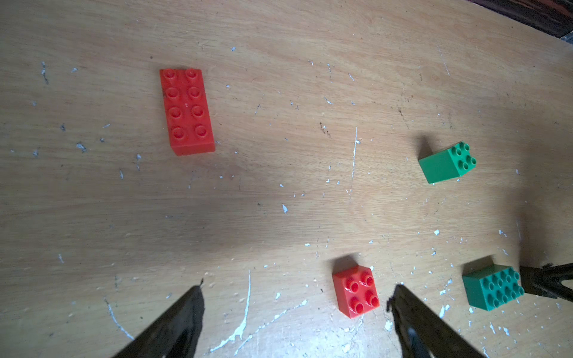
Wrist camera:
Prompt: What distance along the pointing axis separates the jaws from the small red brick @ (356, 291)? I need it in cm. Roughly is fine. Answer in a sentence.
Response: The forward distance from the fingertips along the approach axis to the small red brick @ (356, 291) is 5 cm.

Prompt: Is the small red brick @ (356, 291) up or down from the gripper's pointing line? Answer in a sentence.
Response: In the gripper's own frame, the vertical direction toward the small red brick @ (356, 291) is down.

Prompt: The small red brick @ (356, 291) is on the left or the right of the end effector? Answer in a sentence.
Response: To center on the small red brick @ (356, 291), the arm must translate right.

